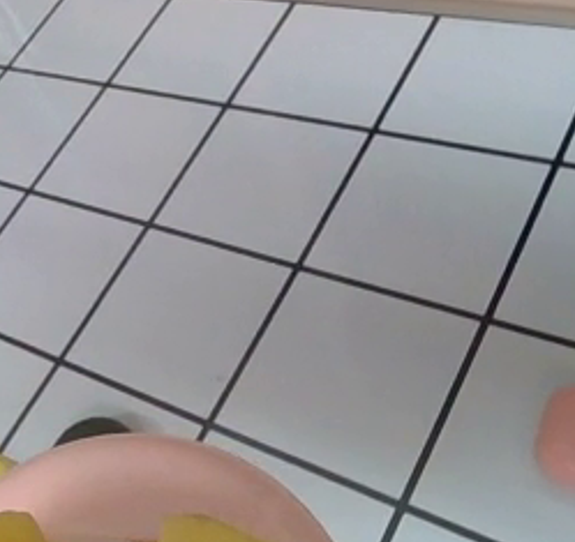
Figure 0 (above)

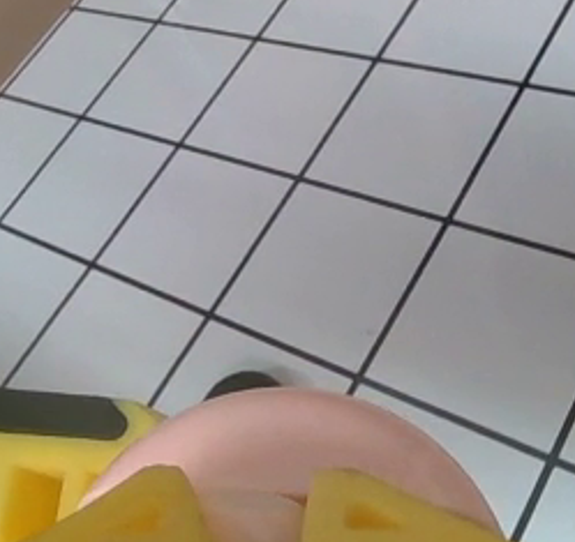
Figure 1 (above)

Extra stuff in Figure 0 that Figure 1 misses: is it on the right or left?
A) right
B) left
A)
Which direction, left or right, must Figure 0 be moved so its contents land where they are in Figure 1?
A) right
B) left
A)
